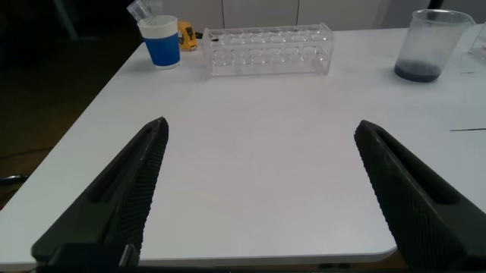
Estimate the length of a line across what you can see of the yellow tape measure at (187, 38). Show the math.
Actual span ≈ 6.5 cm
Edges: (186, 21), (188, 50)
Span in pixels = √((188 - 186)² + (50 - 21)²) = 29 px
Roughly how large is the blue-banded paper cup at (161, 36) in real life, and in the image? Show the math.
Actual span ≈ 10.7 cm
Edges: (155, 16), (171, 68)
Span in pixels = √((171 - 155)² + (68 - 16)²) = 54 px
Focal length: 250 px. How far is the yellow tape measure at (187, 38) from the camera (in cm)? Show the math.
Distance = focal length · actual span / span in pixels = 250 · 6.5 / 29 = 56.0 cm
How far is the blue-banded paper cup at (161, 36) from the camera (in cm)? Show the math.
Distance = focal length · actual span / span in pixels = 250 · 10.7 / 54 = 49.5 cm
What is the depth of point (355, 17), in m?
1.100
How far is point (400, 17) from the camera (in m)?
1.162
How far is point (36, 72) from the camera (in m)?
2.321
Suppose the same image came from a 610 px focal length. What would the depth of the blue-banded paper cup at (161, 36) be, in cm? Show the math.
Distance = focal length · actual span / span in pixels = 610 · 10.7 / 54 = 120.9 cm
